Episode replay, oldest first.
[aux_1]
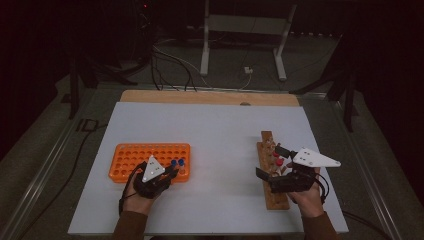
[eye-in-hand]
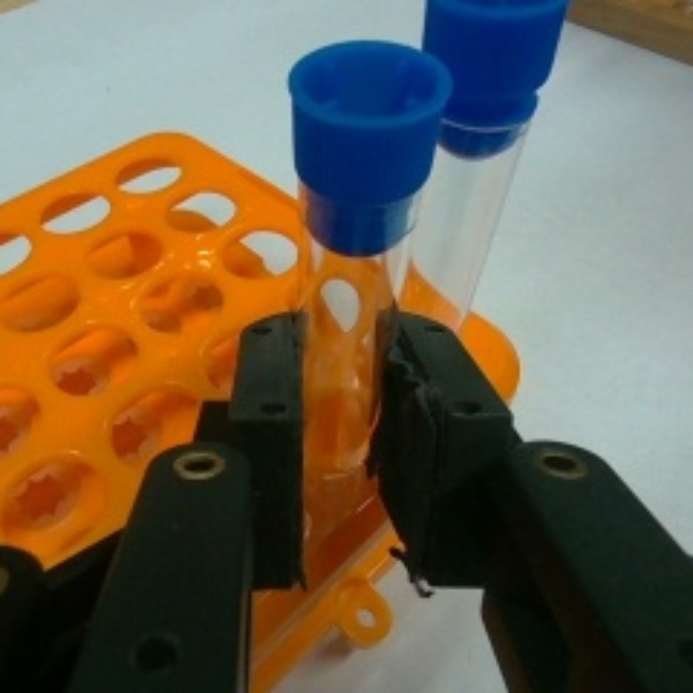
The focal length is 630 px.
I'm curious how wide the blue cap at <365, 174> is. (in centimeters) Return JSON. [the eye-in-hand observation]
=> {"estimate_cm": 1.3}
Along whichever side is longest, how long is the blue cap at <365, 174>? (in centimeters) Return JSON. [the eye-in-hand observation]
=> {"estimate_cm": 2.1}
